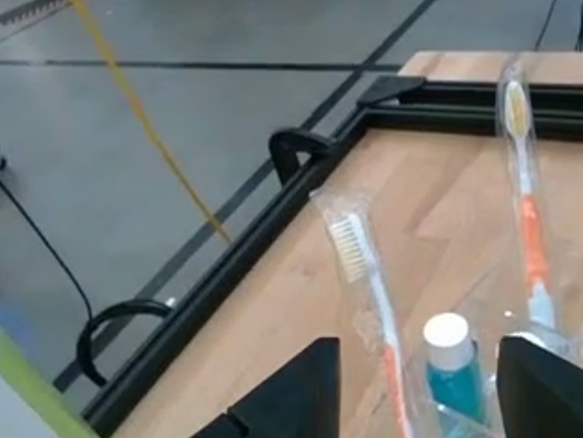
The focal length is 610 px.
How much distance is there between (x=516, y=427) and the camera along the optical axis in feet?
0.29

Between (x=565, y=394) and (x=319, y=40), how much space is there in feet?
10.85

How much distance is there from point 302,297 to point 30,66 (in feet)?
14.22

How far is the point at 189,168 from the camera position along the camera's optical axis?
255.8 centimetres

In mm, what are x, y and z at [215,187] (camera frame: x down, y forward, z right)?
(-118, 2375, -285)

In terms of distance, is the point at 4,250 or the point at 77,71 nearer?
the point at 4,250

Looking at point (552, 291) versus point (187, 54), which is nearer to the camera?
point (552, 291)

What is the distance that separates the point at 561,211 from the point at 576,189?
3.1 cm

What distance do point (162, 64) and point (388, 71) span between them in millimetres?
1483

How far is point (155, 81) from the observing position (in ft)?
11.33

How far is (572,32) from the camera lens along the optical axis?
2484mm

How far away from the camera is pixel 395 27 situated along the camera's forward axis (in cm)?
307.5

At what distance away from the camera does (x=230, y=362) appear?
17.79 inches

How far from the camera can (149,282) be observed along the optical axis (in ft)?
6.64

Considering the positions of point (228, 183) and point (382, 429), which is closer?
point (382, 429)

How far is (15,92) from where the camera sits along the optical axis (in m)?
3.97

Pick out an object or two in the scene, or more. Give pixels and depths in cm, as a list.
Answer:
- teal tube [453,368]: 28.9 cm

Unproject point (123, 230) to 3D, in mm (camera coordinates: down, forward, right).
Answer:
(45, 2334, -616)
